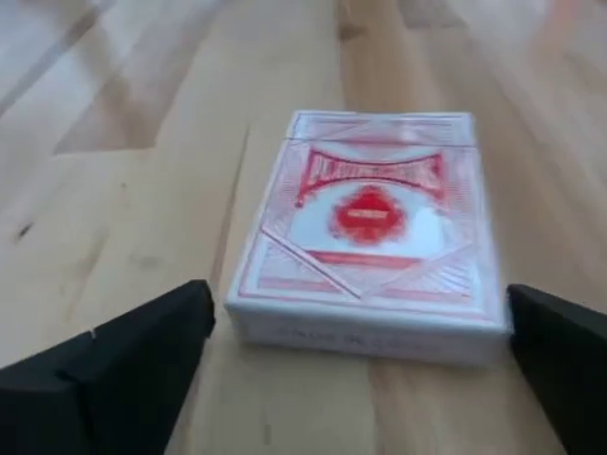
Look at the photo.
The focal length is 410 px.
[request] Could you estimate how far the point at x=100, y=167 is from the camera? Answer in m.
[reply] About 0.179 m.
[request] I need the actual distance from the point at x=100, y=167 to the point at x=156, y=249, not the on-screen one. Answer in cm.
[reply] About 6.2 cm.
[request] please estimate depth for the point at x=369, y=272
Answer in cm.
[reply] About 10.1 cm.
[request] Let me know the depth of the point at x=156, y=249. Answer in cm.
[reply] About 14.1 cm.
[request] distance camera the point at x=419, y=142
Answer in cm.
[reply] About 13.8 cm.
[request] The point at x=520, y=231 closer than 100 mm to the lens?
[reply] Nope.
